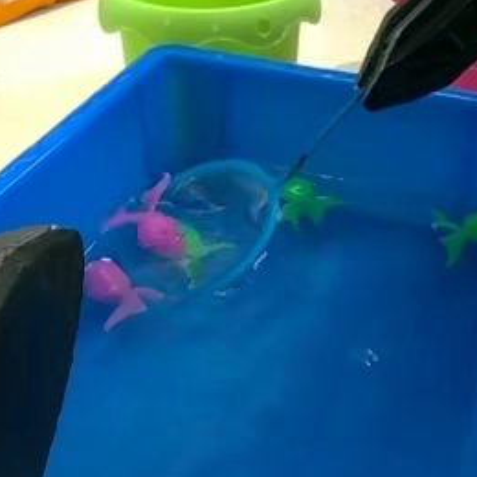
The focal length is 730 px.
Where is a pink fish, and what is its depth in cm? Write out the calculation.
Position in the image: (107, 285)
Edges: (106, 260), (135, 312)
Apparent span = sqrt((135 - 106)^2 + (312 - 260)^2) = 60 px
True span: about 2.4 cm
Distance = focal length * true span / apparent span = 730 * 2.4 / 60 = 29.2 cm
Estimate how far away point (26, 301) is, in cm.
7.3
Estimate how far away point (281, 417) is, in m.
0.254
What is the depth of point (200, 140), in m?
0.355
